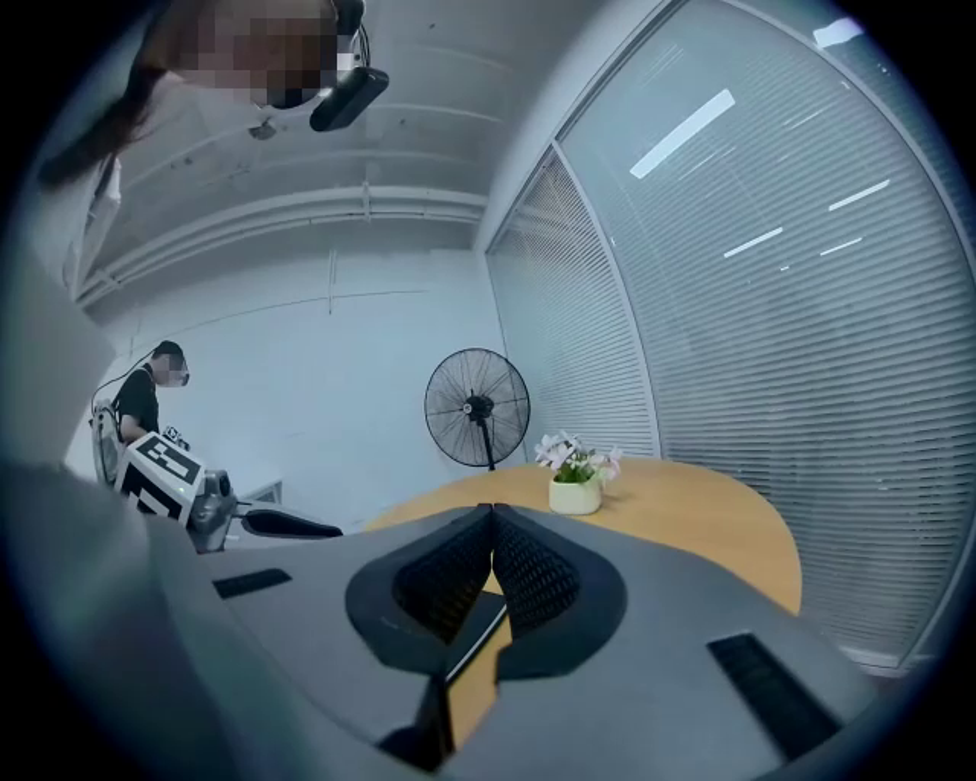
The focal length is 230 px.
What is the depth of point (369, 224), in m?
1.846
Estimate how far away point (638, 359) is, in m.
0.794
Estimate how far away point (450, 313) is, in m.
1.915
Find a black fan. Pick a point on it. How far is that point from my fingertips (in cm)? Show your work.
Where the fingertips would meet: at (477, 499), depth ≈ 10.7 cm
Black fan: at (476, 404), depth ≈ 150.5 cm
Forward = object depth − fingertip depth = 150.5 − 10.7 = 139.8 cm
Right of the fingertips ≈ -9.4 cm
Down from the fingertips ≈ 4.0 cm
Total distance = √(forward² + right² + down²) = √(139.8² + (-9.4)² + 4.0²) = 140.2 cm
